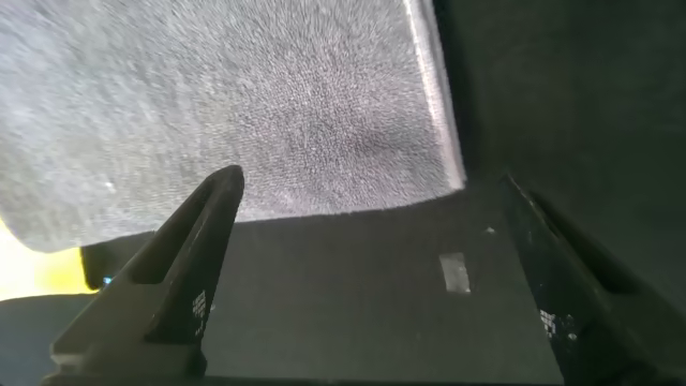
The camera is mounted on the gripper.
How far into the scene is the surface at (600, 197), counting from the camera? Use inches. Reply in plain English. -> The range from the camera to the surface at (600, 197) is 6.4 in.
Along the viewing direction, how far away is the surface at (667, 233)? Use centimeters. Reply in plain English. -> Looking through the camera, the surface at (667, 233) is about 16.0 cm away.
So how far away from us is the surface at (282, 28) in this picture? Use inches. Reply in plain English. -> The distance from the camera to the surface at (282, 28) is 6.3 in.
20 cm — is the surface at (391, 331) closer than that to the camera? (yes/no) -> No
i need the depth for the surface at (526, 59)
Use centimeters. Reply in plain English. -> The surface at (526, 59) has a depth from the camera of 14.4 cm.
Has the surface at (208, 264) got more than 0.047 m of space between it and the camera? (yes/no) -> Yes
